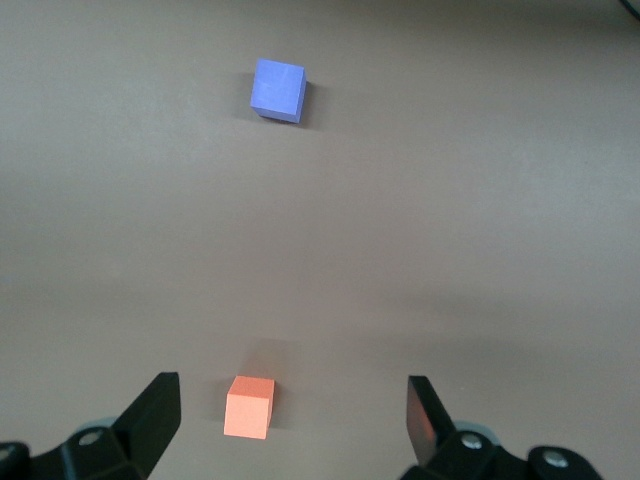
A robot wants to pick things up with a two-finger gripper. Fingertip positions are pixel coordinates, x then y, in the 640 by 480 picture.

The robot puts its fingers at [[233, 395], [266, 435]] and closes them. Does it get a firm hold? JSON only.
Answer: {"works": false, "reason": "finger_hits_object"}

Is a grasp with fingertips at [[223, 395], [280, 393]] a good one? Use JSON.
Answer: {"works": true}

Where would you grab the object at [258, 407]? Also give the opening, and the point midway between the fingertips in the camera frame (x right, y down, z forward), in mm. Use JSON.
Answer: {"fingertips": [[224, 402], [277, 408]], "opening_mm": 81, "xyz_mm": [-108, 247, 581]}

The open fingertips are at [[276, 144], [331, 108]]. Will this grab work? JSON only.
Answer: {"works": false, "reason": "slips"}

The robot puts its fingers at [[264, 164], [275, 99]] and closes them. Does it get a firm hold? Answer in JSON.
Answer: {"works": false, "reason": "finger_hits_object"}

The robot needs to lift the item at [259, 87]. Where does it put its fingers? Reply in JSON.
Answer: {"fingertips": [[249, 87], [309, 99]]}

